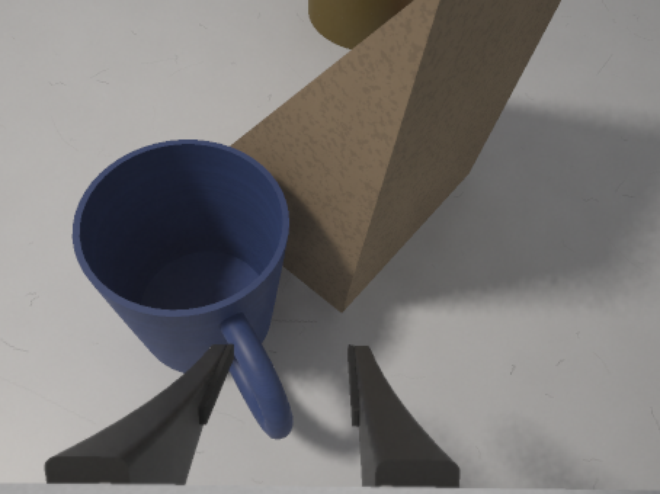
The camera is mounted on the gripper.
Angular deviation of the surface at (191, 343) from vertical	4 deg
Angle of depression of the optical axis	59 deg
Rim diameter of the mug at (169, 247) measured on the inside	0.069 meters
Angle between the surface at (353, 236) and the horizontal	90 deg
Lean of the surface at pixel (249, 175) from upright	4 deg
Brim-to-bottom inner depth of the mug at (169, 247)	0.074 meters
